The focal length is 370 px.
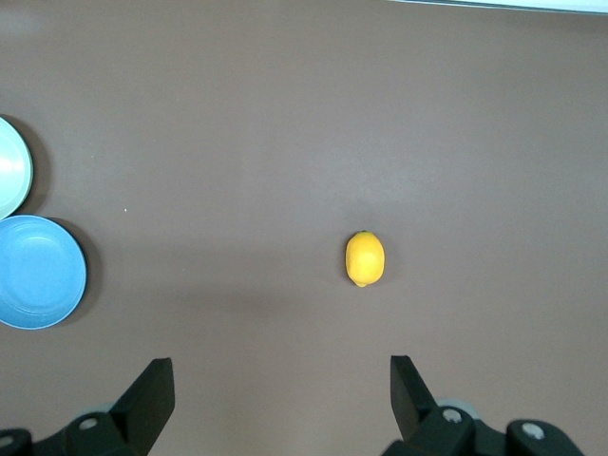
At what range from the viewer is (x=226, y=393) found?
656 mm

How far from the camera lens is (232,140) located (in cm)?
62.7

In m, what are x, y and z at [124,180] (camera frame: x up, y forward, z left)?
(0.086, 0.635, 0.315)

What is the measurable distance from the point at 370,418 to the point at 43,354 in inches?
23.69

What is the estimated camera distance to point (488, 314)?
63.8 cm

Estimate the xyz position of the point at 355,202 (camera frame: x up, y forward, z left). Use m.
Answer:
(0.046, 0.630, -0.084)

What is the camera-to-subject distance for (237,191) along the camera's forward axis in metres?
0.63

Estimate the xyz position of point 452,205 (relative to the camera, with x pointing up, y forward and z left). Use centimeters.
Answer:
(4.1, 62.7, -25.0)

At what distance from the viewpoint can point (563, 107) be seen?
61.3 cm

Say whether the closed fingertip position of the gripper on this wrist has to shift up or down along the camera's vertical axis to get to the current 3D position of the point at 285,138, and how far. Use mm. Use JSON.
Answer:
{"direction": "up", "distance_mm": 215}

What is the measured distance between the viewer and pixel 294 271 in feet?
2.10

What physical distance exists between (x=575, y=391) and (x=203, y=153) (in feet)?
2.54

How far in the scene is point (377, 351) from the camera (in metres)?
0.65

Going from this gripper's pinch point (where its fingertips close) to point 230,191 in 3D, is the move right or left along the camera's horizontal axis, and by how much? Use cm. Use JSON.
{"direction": "left", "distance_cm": 12.0}

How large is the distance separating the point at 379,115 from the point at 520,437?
1.919 feet

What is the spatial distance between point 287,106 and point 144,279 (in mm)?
390

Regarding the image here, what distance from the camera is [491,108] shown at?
0.61 meters

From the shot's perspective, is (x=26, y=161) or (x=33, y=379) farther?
(x=33, y=379)

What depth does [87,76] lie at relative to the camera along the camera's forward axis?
24.61 inches

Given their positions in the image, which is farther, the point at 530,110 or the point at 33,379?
the point at 33,379

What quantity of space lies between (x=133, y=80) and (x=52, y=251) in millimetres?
329

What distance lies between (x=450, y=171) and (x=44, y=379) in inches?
31.99

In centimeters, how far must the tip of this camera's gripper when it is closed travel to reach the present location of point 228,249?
49.2

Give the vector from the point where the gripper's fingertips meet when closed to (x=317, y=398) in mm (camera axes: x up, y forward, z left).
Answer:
(-242, 489, -31)
